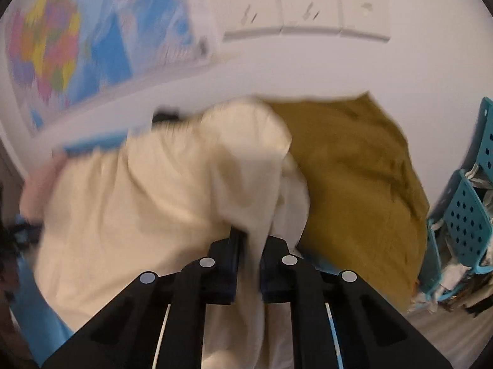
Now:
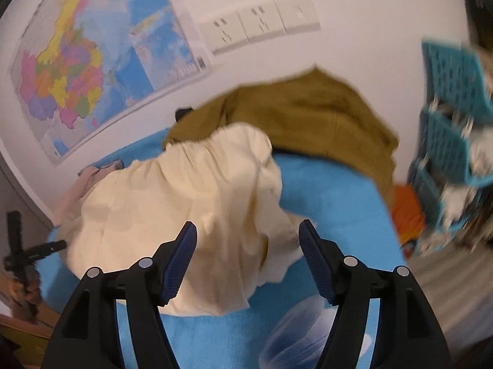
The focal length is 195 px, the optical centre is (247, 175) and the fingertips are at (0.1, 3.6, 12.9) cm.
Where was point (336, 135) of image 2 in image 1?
[388, 256]
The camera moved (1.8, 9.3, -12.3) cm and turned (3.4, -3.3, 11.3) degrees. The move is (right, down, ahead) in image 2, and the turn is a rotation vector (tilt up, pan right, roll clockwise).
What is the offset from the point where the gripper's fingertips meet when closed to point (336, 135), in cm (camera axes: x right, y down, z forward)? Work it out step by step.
Same point in image 1: (388, 256)
Lens distortion: too large to triangulate
Estimated depth ≈ 24.4 cm
Right of the camera ≈ 12.3 cm
Down from the camera ≈ -5.4 cm
Offset = (right, down, depth) − fingertips = (12.3, -5.4, 24.4) − (0.1, 3.6, 12.9) = (12.2, -9.0, 11.5) cm
If I closed now, would that point be between the fingertips? no
